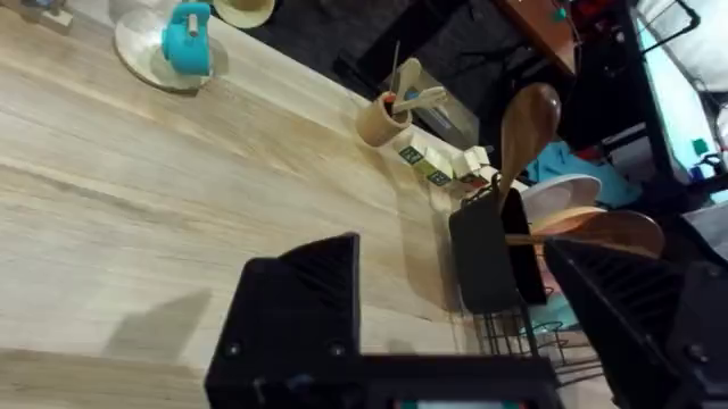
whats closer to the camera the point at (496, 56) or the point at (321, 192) The point at (321, 192).
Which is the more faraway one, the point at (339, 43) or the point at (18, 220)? The point at (339, 43).
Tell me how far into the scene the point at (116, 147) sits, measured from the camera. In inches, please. 15.7 inches.
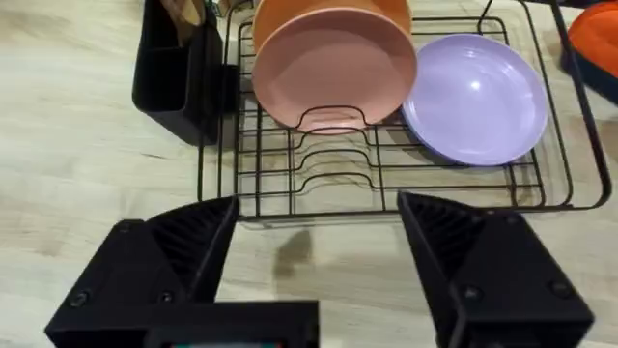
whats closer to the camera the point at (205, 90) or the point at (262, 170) The point at (205, 90).
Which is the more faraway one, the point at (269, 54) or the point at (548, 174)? The point at (548, 174).
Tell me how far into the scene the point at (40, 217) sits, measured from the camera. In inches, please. 16.6 inches.
